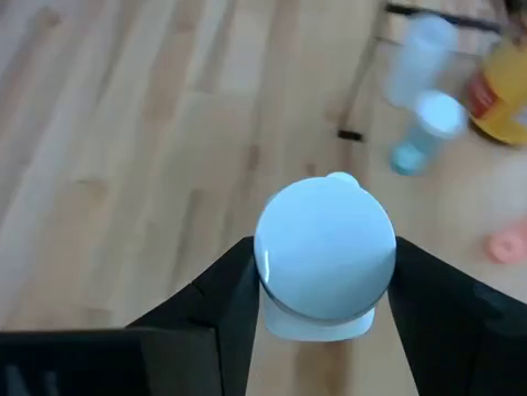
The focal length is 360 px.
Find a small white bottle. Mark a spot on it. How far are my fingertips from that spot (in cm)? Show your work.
Where the fingertips would meet: at (331, 257), depth ≈ 10.9 cm
Small white bottle: at (429, 42), depth ≈ 23.3 cm
Ahead = object depth − fingertip depth = 23.3 − 10.9 = 12.4 cm
Right of the fingertips ≈ 7.7 cm
Down from the fingertips ≈ -11.9 cm
Straight-line distance = √(ahead² + right² + down²) = √(12.4² + 7.7² + (-11.9)²) = 18.8 cm
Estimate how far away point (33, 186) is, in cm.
37.9
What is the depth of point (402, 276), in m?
0.090
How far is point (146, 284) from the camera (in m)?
0.352
